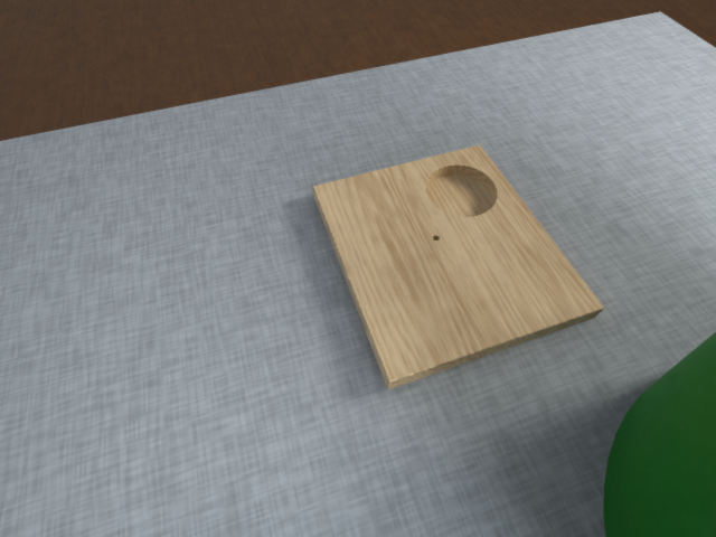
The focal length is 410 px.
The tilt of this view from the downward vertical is 34 deg.
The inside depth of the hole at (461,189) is 1.0 centimeters.
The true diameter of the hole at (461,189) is 5.0 centimeters.
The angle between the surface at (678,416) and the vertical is 6 deg.
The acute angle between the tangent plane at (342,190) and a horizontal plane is 0 deg.
